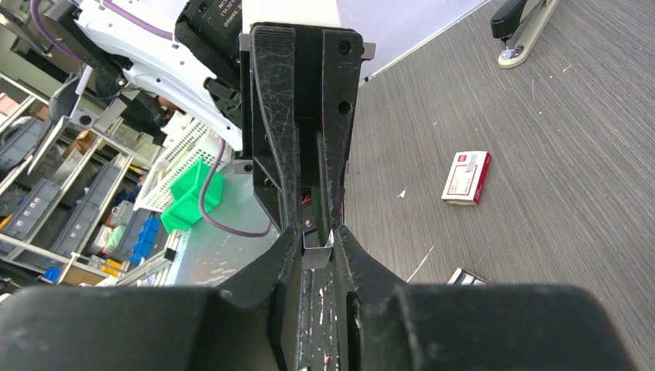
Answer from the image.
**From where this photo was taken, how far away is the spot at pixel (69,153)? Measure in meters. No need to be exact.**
That's 3.69 m.

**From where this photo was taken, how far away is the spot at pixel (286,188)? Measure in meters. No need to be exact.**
That's 0.16 m.

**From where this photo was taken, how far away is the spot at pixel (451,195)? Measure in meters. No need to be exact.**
That's 0.39 m.

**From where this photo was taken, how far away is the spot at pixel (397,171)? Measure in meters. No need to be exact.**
That's 0.49 m.

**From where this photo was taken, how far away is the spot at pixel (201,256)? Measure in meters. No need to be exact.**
That's 0.74 m.

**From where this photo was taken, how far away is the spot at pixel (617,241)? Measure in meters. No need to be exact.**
That's 0.28 m.

